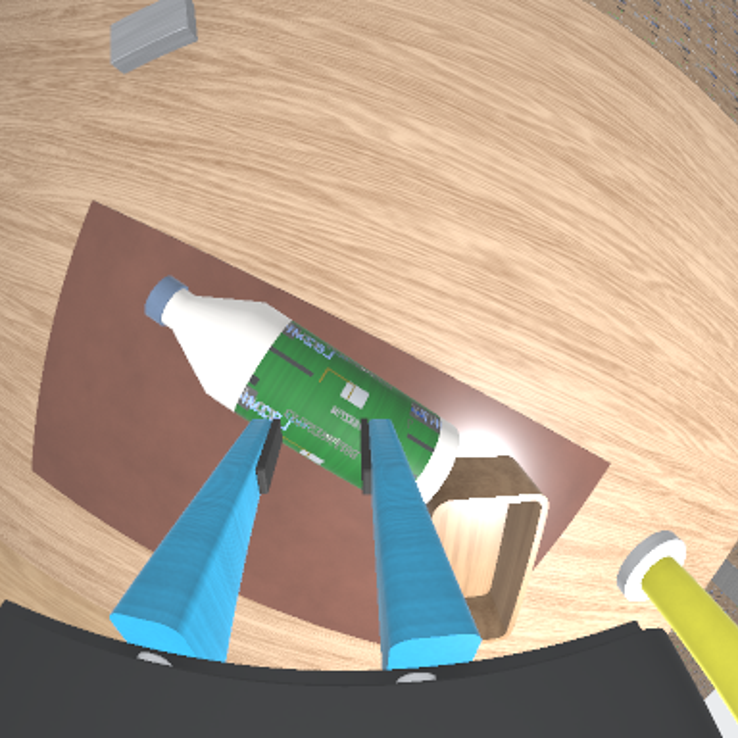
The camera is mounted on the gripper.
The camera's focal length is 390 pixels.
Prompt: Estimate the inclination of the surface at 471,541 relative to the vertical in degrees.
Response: 90°.

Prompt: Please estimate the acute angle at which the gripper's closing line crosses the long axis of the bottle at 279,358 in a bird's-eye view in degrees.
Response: 34°.

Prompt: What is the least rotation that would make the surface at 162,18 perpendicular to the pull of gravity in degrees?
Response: 0°.

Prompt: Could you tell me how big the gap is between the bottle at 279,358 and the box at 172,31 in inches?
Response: 8 inches.

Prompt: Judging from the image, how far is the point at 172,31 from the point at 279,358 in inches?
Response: 11 inches.

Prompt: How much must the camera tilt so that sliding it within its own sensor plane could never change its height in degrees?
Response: 13°.

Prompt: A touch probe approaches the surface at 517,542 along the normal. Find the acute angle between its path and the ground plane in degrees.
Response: 0°.

